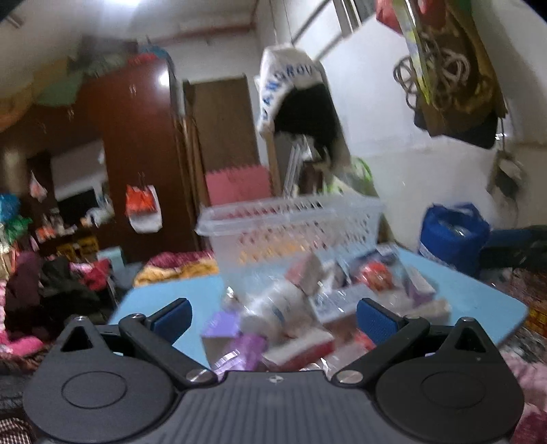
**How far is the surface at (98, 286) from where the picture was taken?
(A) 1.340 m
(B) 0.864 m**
B

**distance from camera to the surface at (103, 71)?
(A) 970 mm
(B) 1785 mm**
B

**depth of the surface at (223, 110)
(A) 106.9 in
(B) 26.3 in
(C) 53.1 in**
A

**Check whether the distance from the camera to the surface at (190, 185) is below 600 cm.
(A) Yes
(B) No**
A

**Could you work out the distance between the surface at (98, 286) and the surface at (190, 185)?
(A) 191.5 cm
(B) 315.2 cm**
A

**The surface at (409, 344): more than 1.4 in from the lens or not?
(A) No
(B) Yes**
B

